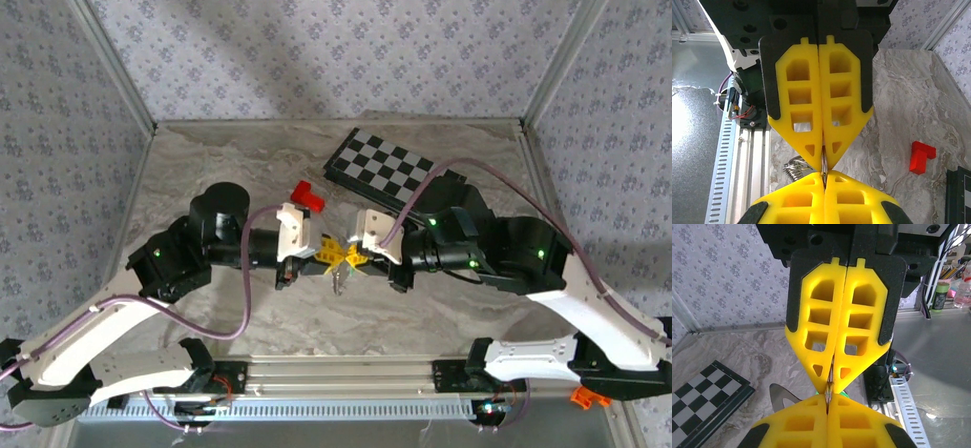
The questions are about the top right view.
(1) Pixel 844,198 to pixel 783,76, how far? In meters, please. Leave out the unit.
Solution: 0.058
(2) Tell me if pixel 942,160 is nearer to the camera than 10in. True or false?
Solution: False
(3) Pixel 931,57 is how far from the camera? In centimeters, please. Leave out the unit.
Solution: 80.4
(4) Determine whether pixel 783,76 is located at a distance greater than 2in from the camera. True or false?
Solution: True
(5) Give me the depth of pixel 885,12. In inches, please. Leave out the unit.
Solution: 4.4
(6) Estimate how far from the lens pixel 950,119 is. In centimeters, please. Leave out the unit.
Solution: 63.1
